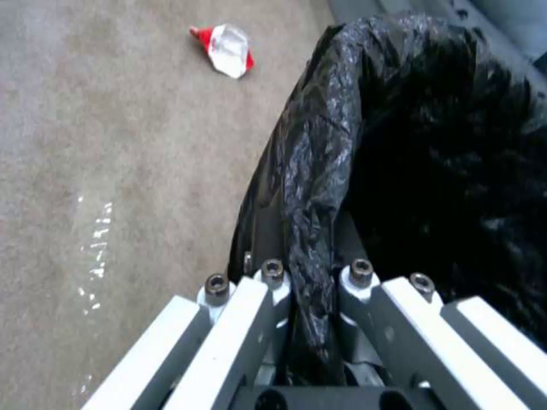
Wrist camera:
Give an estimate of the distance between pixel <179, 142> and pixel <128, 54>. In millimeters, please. 191 millimeters
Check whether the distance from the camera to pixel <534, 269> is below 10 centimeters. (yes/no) no
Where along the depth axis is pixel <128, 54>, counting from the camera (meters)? 0.568 meters
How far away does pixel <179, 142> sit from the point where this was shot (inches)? 20.8 inches
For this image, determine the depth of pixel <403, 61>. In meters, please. 0.147 meters
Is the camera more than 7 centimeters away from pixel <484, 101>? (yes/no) yes
